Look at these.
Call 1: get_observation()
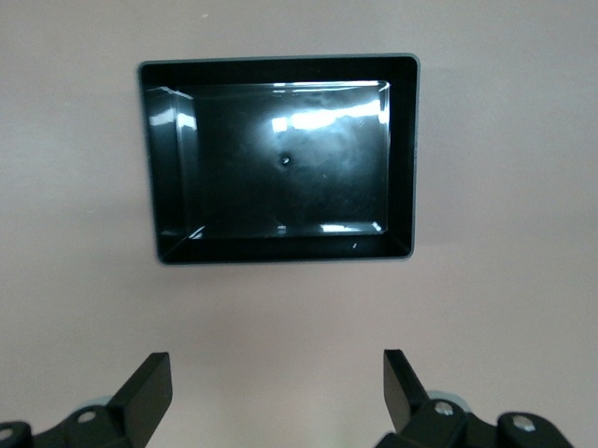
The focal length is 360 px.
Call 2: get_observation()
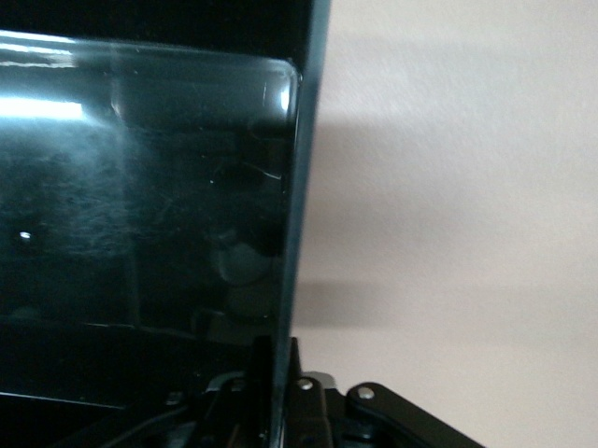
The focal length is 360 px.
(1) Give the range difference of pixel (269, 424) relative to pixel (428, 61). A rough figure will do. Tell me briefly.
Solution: -2 inches, approximately.
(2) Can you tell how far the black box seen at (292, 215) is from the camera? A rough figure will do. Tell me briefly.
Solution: 4 inches, roughly.
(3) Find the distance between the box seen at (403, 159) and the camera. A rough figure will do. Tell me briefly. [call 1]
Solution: About 19 inches from the camera.
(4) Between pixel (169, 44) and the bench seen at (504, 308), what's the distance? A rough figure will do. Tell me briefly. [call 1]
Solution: Somewhere around 25 inches.
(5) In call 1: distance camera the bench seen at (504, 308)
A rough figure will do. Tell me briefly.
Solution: About 22 inches from the camera.
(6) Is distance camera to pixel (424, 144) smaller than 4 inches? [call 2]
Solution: no
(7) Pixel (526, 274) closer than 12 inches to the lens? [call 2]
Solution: yes
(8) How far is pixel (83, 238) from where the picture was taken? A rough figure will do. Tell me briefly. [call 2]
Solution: Estimated at 8 inches.
